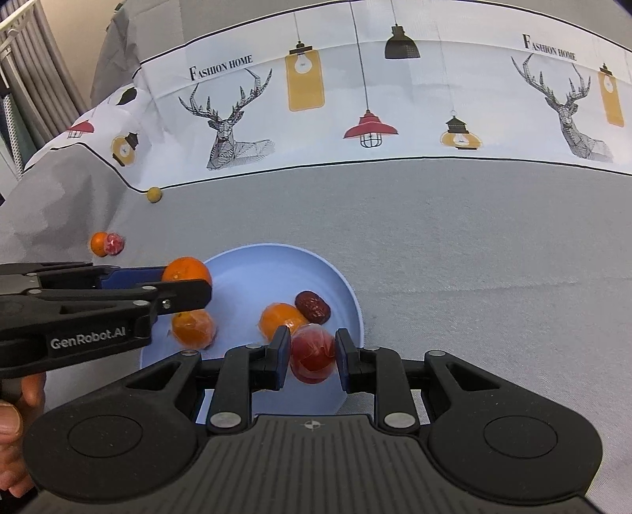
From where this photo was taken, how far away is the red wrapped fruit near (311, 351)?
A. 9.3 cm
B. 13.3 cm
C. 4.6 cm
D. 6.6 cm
B
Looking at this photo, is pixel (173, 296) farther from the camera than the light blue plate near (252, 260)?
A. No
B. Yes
A
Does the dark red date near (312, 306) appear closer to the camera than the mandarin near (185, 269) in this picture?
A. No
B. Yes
A
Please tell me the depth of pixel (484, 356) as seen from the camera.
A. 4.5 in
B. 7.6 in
B
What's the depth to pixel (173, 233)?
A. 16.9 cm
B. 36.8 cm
B
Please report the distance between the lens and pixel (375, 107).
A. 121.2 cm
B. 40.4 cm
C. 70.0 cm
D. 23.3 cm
B
